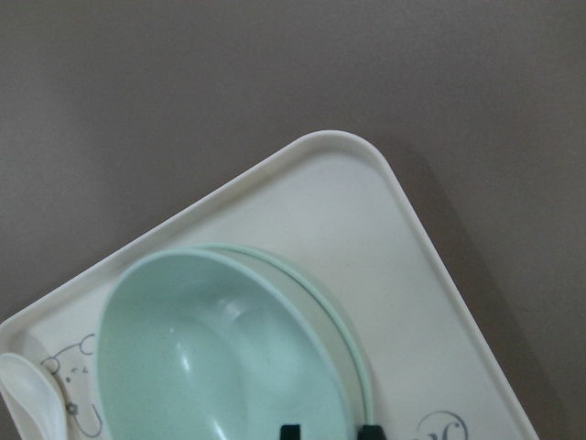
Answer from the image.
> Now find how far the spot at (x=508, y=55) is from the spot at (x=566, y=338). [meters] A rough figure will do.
0.14m.
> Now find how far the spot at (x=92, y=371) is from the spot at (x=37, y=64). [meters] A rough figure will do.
0.21m.
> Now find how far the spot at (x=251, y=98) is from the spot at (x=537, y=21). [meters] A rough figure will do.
0.14m.
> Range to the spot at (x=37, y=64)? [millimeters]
280mm.
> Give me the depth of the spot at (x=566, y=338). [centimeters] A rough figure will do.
20cm.
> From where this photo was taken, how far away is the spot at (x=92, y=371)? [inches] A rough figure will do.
11in.
